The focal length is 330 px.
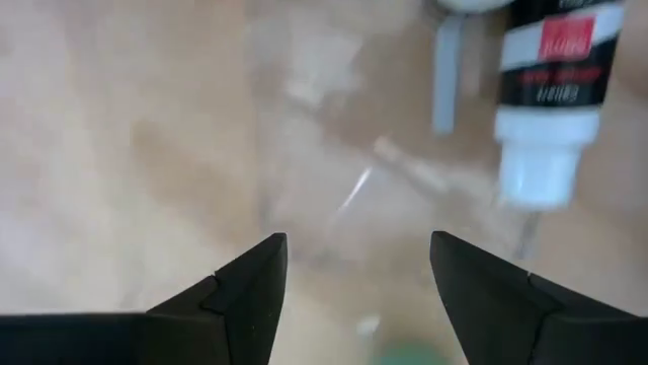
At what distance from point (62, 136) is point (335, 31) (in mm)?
183

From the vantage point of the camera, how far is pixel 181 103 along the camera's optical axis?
17.6cm

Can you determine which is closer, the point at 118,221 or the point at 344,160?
the point at 344,160

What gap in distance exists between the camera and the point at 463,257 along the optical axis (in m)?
0.085

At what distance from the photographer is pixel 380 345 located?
20.2 cm

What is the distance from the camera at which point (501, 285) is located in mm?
69

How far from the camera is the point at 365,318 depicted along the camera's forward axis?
7.82 inches

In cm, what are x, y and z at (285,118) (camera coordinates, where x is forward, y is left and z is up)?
(16.6, 2.1, 3.4)

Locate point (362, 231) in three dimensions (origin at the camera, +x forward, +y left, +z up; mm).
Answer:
(178, -20, -25)

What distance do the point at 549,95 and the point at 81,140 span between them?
240 mm

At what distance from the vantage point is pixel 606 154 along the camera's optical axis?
0.139 metres

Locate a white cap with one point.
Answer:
[540, 170]

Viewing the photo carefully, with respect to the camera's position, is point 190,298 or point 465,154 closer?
point 190,298

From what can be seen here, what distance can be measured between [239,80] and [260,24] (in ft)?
0.093

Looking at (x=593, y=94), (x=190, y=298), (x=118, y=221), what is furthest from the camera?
(x=118, y=221)

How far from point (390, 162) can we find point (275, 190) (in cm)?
6.4

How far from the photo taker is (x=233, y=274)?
0.245 ft

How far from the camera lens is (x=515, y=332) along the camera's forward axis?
0.065m
